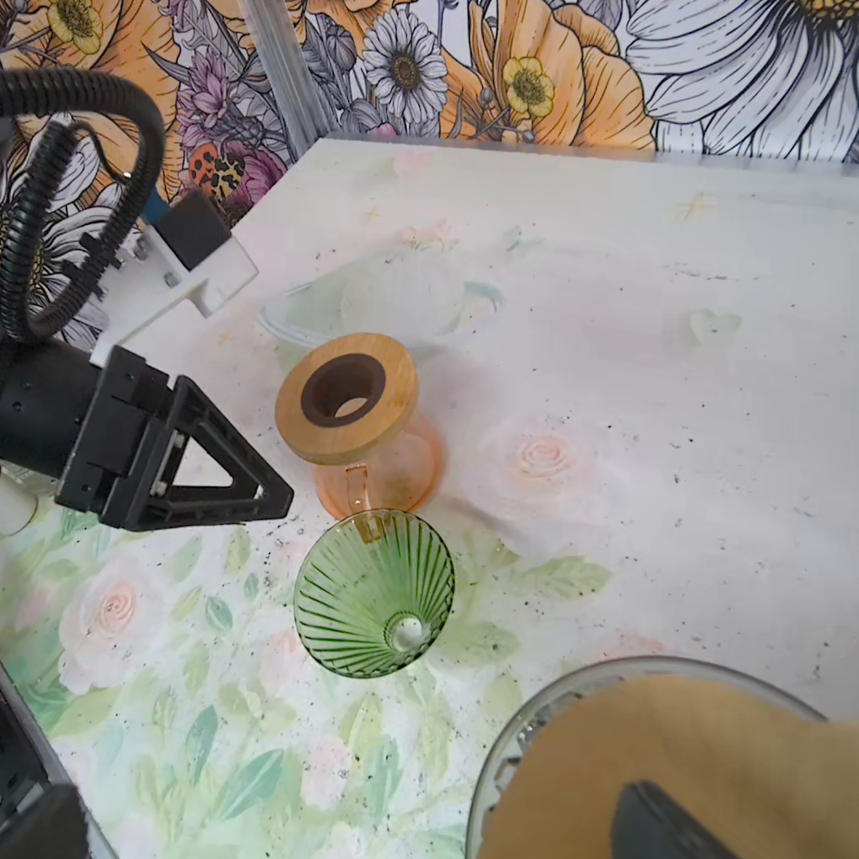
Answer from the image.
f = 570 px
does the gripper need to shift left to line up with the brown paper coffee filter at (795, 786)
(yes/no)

No.

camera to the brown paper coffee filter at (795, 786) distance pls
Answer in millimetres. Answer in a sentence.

The photo places the brown paper coffee filter at (795, 786) at a depth of 144 mm.

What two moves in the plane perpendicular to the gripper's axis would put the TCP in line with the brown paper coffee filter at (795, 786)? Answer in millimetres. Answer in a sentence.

In the gripper frame, pointing the fingers straight at the brown paper coffee filter at (795, 786) calls for a shift of 115 mm to the right and 40 mm down.

